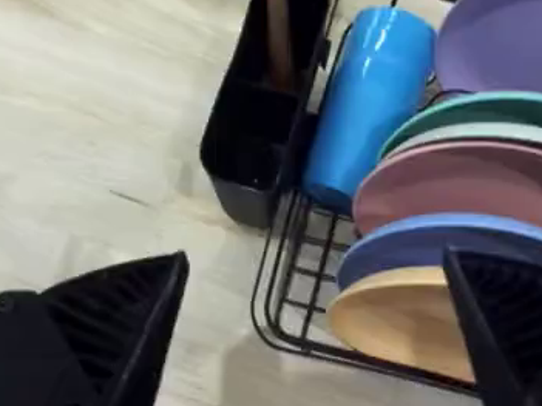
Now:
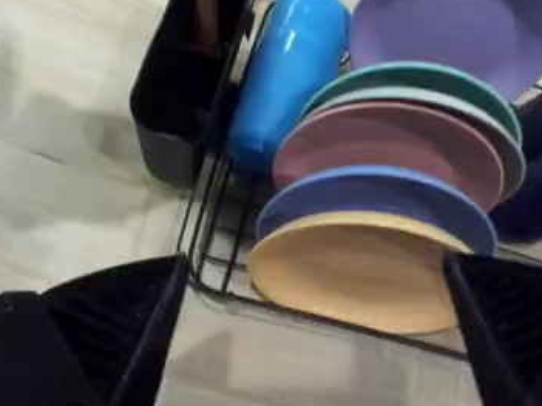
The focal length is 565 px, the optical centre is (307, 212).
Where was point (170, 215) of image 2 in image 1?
[247, 255]
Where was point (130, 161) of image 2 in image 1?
[205, 199]
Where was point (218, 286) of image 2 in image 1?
[297, 330]
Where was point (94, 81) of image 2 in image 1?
[171, 116]
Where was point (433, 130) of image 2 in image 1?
[533, 167]
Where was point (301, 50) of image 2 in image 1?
[382, 77]
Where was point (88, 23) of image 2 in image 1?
[165, 58]
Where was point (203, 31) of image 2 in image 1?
[276, 66]
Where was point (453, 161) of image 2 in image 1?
out of view
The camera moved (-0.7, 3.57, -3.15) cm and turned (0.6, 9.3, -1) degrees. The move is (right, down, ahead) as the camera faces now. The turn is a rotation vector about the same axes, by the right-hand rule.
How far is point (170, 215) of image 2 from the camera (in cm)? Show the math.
Same point in image 1: (247, 255)
Lens distortion: small
Corrected for the turn = (247, 255) rotated by (-0.6, -9.3, 1) degrees = (151, 261)
Disparity in y = 261 - 215 = 46 px
Pixels from centre = 261 - 212 = 49 px
Depth = (focal length * move down - pixels from centre * move ahead) / disparity = (565 * 3.57 - 49 * (-3.15)) / 46 = (2017.05 - (-154.35)) / 46 = 2171.4 / 46 = 47.2 cm
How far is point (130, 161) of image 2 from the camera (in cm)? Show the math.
Same point in image 1: (205, 199)
Lens distortion: small
Corrected for the turn = (205, 199) rotated by (-0.6, -9.3, 1) degrees = (107, 202)
Disparity in y = 202 - 161 = 41 px
Pixels from centre = 202 - 212 = -10 px
Depth = (focal length * move down - pixels from centre * move ahead) / disparity = (565 * 3.57 - (-10) * (-3.15)) / 41 = (2017.05 - 31.5) / 41 = 1985.55 / 41 = 48.4 cm
